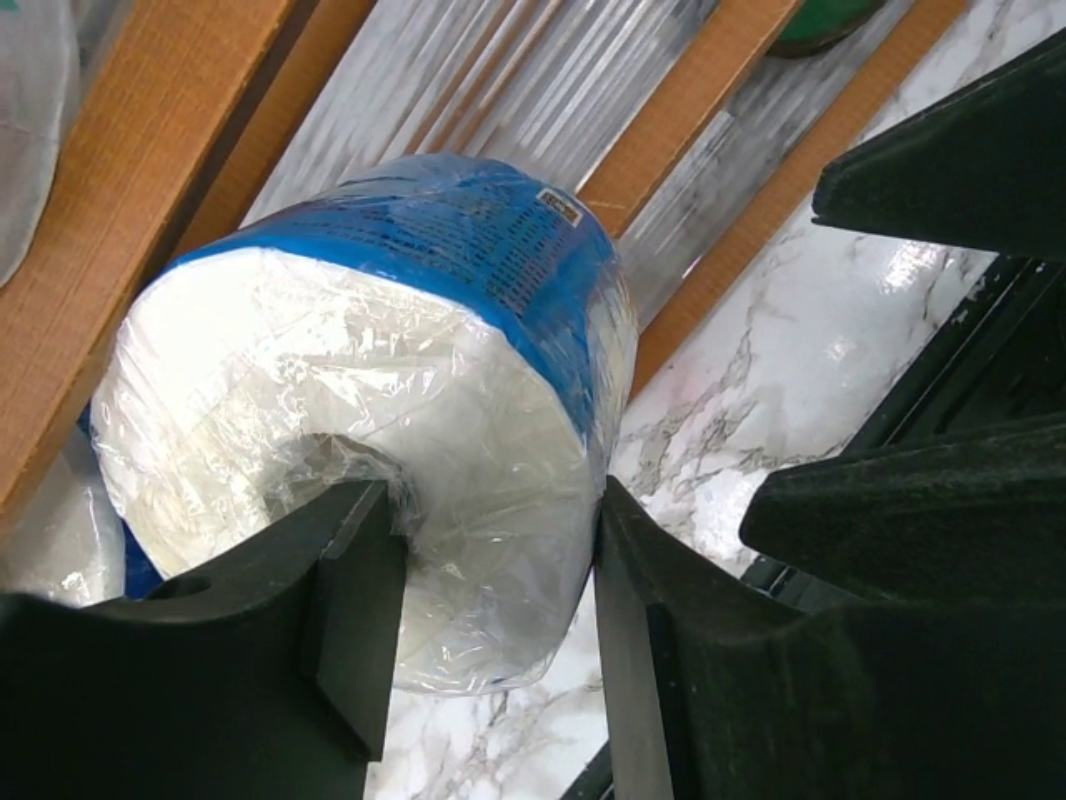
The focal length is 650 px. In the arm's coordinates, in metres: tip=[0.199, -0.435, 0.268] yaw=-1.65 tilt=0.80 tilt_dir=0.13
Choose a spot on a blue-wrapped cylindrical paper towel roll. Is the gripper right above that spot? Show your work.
Blue-wrapped cylindrical paper towel roll: at (423, 329)
Spot straight below the gripper: (613, 398)
Error right in the image ≈ -0.002 m
Error up in the image ≈ 0.036 m
Image right, in the arm's axes = (cos(yaw), sin(yaw)) = (cos(-1.65), sin(-1.65)) = (-0.079, -0.997)
Image up, in the arm's axes = (-sin(yaw), cos(yaw)) = (0.997, -0.079)
Move = error right * image right + error up * image up = -0.002 * (-0.079, -0.997) + 0.036 * (0.997, -0.079) = (0.036, -0.001) m
Target = tip + move = (0.199, -0.435) + (0.036, -0.001) = (0.235, -0.436) m
Distance to move = sqrt(0.036^2 + (-0.001)^2) = 0.036 m
Lined up (within 0.02 m)? 0.036 >= 0.02, so no
